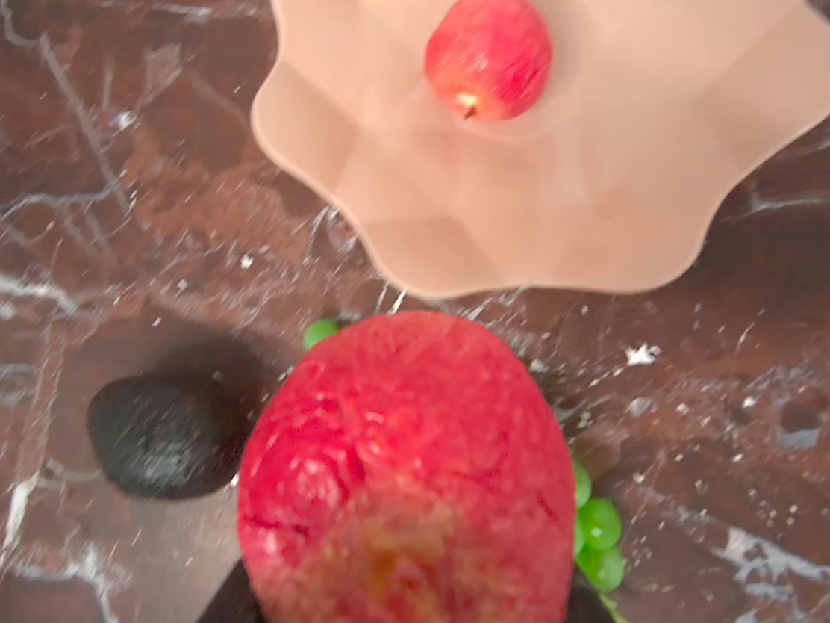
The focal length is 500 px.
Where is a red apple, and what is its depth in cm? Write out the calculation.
Pixel: (489, 46)
Opposite edges: (447, 13), (536, 102)
Size in pixels = √((536 − 447)² + (102 − 13)²) = 126 px
Actual size ≈ 5.7 cm
Depth = focal length × actual size / size in pixels = 500 × 5.7 / 126 = 22.6 cm
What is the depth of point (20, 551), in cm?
29.9
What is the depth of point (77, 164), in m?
0.324
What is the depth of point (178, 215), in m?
0.307
